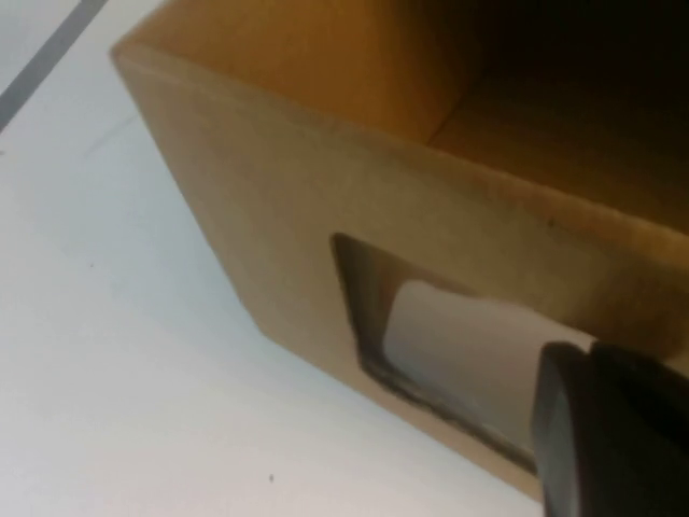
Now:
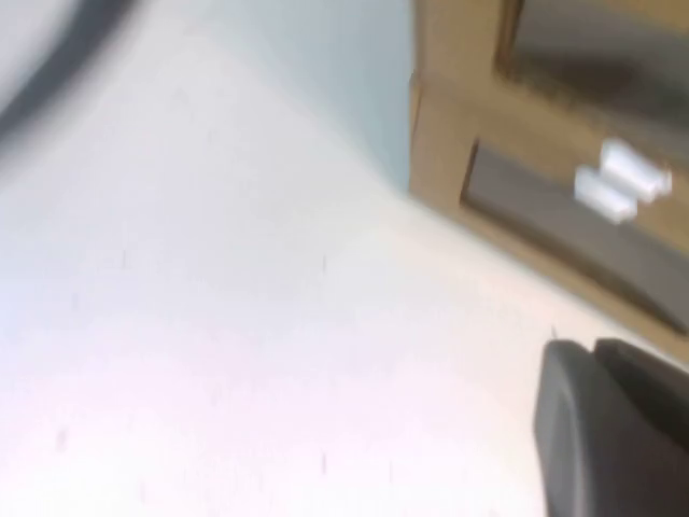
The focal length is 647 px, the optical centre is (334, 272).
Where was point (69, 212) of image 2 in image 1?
out of view
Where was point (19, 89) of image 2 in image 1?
out of view
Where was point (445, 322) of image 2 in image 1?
out of view
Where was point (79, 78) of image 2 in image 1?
out of view
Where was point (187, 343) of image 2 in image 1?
out of view
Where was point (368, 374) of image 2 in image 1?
out of view
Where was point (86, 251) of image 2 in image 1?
out of view
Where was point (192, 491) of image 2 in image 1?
out of view
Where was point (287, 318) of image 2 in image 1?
out of view
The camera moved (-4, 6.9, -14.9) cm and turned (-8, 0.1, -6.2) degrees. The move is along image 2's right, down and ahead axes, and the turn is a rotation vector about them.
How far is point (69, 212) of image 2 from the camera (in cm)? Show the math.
Same point in image 1: out of view, so can't triangulate
Estimated depth: about 59.4 cm
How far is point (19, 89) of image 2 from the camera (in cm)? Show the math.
Same point in image 1: out of view, so can't triangulate
Estimated depth: about 67.6 cm
